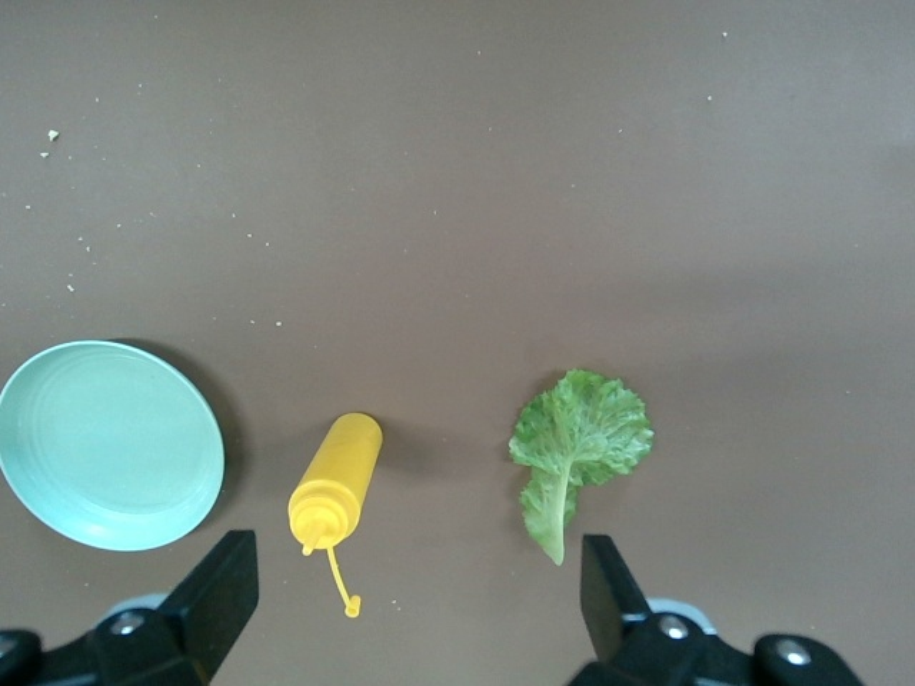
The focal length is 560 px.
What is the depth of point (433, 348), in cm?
47.9
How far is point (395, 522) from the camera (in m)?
0.521
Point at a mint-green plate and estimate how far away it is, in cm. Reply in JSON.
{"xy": [112, 458], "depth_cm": 50.1}
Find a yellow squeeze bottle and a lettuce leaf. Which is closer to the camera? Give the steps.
Yellow squeeze bottle: pixel (329, 496), depth ≈ 35.5 cm
Lettuce leaf: pixel (582, 435), depth ≈ 48.0 cm
Comparison: 35.5 < 48.0
Closer to the camera: yellow squeeze bottle
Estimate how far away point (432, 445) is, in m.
0.502
